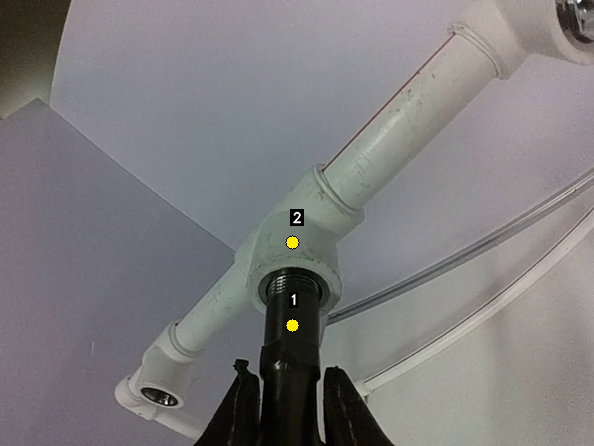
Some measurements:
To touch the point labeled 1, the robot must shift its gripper 0.1 cm left, 1.2 cm up and 1.5 cm forward.
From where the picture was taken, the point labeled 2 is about 12.3 cm away.
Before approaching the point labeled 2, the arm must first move 0.1 cm left and 2.7 cm up.
